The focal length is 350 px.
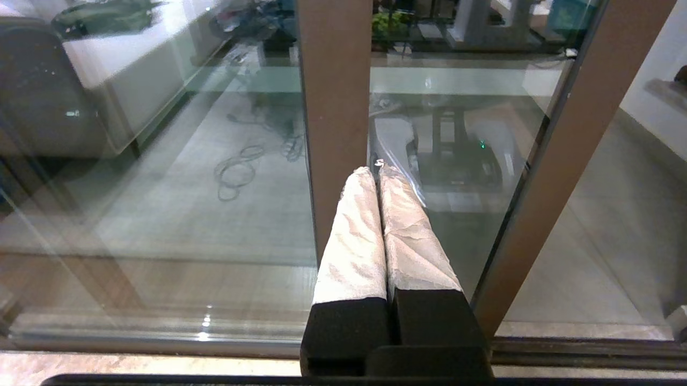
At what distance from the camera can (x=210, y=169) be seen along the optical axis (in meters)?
0.61

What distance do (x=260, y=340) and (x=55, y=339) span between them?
752 mm

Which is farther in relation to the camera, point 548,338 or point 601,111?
point 548,338

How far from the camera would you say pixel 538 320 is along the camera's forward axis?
1128mm

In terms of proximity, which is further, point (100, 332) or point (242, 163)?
point (100, 332)

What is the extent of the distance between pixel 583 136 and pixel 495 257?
32.3cm

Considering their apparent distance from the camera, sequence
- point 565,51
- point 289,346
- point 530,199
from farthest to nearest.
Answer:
point 289,346 → point 530,199 → point 565,51

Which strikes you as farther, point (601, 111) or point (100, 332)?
point (100, 332)

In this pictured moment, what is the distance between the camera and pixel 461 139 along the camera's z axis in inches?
22.89

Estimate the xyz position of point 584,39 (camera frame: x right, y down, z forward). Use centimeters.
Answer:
(31.8, -21.2, 45.5)

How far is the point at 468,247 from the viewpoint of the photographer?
779mm

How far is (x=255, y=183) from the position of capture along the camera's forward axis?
2.056 feet

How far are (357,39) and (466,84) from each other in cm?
20.2

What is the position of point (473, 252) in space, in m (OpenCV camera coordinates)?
(0.292, 0.122, 0.787)

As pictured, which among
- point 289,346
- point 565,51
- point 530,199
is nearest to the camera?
point 565,51

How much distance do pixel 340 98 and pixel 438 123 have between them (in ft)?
0.63

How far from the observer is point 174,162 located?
23.98 inches

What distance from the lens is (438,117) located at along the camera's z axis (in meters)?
0.55

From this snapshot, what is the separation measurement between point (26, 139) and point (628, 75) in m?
0.95

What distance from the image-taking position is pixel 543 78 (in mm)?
496

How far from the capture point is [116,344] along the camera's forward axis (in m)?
1.17

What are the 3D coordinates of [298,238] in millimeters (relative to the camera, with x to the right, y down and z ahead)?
(-99, 86, 751)

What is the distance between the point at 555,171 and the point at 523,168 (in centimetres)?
5.6
